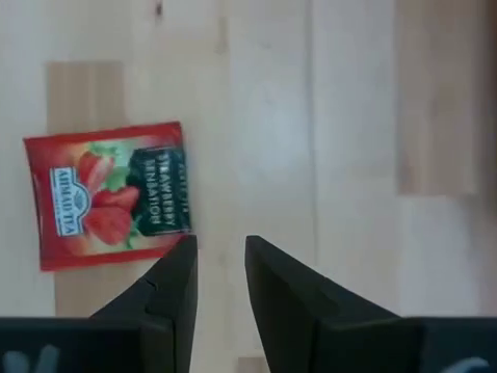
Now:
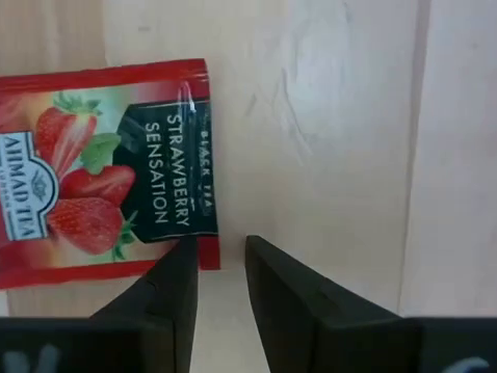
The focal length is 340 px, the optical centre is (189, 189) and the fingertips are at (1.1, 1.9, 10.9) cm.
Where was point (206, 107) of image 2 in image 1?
[181, 150]
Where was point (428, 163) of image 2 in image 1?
[325, 183]
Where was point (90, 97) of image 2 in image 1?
[111, 145]
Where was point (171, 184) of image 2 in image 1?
[161, 198]
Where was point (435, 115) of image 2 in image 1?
[327, 156]
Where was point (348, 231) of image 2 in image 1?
[277, 225]
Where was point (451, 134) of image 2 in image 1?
[337, 166]
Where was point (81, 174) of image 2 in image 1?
[105, 192]
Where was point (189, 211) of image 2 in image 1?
[174, 215]
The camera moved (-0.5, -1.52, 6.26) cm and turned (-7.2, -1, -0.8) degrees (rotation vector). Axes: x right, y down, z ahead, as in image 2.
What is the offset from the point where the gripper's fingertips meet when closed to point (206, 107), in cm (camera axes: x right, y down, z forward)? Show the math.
Match in image 1: (181, 150)
Lens distortion: small
Without the rotation = (181, 150) rotated by (7.2, 1, 0.8) degrees = (188, 106)
Shift in x = 188 − 206 = -18 px
Pixels from centre = 188 − 189 = -1 px
Depth = (focal length × move right − pixels from centre × move ahead) / shift = (340 × (-0.5) − (-1) × 6.26) / (-18) = (-170 − (-6.26)) / (-18) = -163.74 / (-18) = 9.1 cm
Right of the camera = (x − centre x) × depth / focal length = (206 − 189) × 9.1 / 340 = 0.5 cm
Down from the camera = (y − centre y) × depth / focal length = (107 − 189) × 9.1 / 340 = -2.2 cm
Offset = (right, down, depth) − fingertips = (0.5, -2.2, 9.1) − (1.1, 1.9, 10.9) = (-0.6, -4.1, -1.8) cm
Would the fingertips close on that exact spot? no
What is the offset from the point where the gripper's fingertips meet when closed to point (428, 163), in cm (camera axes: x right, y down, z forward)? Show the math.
Match in image 1: (325, 183)
Lens distortion: small
Without the rotation = (325, 183) rotated by (7.2, 1, 0.8) degrees = (334, 142)
Shift in x = 334 − 428 = -94 px
Pixels from centre = 334 − 189 = 145 px
Depth = (focal length × move right − pixels from centre × move ahead) / shift = (340 × (-0.5) − 145 × 6.26) / (-94) = (-170 − 907.7) / (-94) = -1077.7 / (-94) = 11.5 cm
Right of the camera = (x − centre x) × depth / focal length = (428 − 189) × 11.5 / 340 = 8.1 cm
Down from the camera = (y − centre y) × depth / focal length = (163 − 189) × 11.5 / 340 = -0.9 cm
Offset = (right, down, depth) − fingertips = (8.1, -0.9, 11.5) − (1.1, 1.9, 10.9) = (7.0, -2.8, 0.6) cm
Would the fingertips close on that exact spot? no
